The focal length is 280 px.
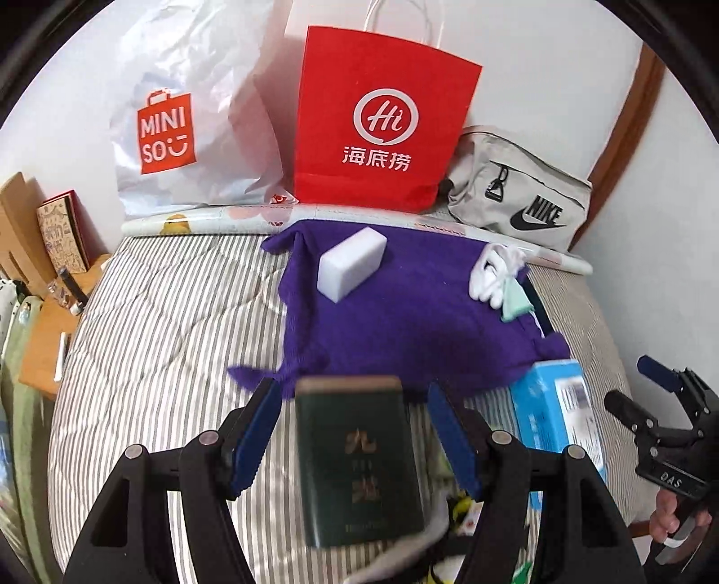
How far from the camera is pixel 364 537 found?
0.421 ft

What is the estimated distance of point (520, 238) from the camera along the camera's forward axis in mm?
415

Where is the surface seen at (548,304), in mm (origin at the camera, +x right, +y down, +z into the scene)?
(330, -13, 387)

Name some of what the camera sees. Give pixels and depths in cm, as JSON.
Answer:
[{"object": "rolled-up printed sheet", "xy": [216, 220], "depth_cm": 30.9}, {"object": "purple towel", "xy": [405, 315], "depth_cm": 30.6}, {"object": "striped bed", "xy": [171, 324], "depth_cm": 25.1}, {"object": "white sponge block", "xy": [352, 269], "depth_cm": 27.4}, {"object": "dark green box", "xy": [360, 458], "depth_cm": 15.9}, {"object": "white plastic shopping bag", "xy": [180, 130], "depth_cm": 21.2}]

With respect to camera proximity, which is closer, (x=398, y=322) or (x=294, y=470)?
(x=294, y=470)

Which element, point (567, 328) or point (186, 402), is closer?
point (186, 402)

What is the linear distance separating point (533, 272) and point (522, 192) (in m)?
0.148

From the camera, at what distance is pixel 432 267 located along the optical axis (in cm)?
35.8

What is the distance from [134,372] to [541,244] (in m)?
0.643

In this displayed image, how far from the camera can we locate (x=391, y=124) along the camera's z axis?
0.300 m

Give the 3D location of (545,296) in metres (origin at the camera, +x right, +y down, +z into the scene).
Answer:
(0.333, -0.028, 0.398)

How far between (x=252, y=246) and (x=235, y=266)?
3.8 centimetres

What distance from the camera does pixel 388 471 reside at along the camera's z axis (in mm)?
157

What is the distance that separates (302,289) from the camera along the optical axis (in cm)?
26.8

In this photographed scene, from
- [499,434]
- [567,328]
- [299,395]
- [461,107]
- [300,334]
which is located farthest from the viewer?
[567,328]

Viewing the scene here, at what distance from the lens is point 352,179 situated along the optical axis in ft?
1.215

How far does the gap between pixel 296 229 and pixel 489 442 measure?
0.291 meters

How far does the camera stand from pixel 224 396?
0.733ft
